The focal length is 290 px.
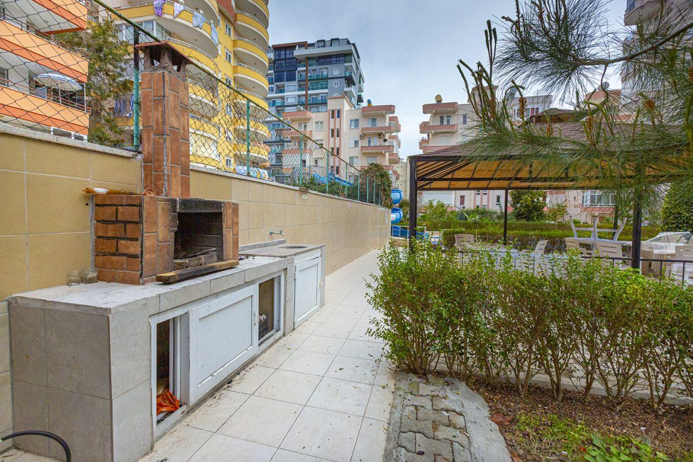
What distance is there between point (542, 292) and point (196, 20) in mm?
17535

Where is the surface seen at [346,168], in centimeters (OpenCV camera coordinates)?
(-1, -174, 814)

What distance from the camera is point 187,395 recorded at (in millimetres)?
1886

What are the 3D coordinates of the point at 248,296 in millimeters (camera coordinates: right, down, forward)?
(-834, 555, 2482)

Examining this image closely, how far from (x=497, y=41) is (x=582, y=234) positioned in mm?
12443

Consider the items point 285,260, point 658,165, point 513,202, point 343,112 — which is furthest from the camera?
point 343,112

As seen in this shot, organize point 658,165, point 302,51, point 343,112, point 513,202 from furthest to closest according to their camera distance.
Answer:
point 302,51
point 343,112
point 513,202
point 658,165

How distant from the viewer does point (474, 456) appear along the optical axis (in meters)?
1.57

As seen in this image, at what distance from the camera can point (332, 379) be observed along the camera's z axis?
2438mm

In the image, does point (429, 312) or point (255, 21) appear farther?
point (255, 21)

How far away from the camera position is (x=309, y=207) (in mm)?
5523

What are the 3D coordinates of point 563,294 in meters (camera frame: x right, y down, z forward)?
(1.49, 0.43, 2.01)

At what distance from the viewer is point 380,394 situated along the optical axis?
224 cm

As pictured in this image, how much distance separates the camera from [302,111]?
30844 millimetres

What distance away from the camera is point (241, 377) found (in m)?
2.43

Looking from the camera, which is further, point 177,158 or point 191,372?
point 177,158

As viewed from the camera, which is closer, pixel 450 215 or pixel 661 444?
pixel 661 444

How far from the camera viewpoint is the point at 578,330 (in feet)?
6.57

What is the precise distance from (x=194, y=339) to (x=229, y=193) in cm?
182

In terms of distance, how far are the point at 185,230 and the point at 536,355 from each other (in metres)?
3.01

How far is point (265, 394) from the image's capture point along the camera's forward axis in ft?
7.22

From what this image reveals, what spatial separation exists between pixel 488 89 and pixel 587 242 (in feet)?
20.9

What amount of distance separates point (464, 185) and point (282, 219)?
19.8ft
